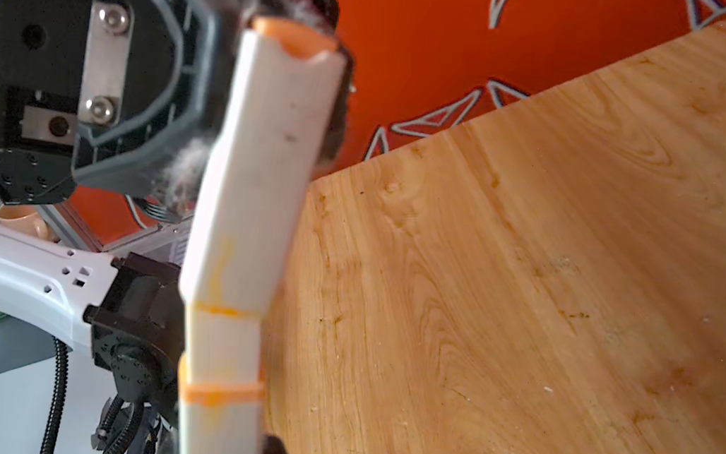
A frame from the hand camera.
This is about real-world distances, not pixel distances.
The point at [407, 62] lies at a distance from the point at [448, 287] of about 0.280 m.
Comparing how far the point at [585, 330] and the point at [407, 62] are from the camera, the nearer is the point at [585, 330].
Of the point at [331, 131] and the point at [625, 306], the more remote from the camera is the point at [625, 306].
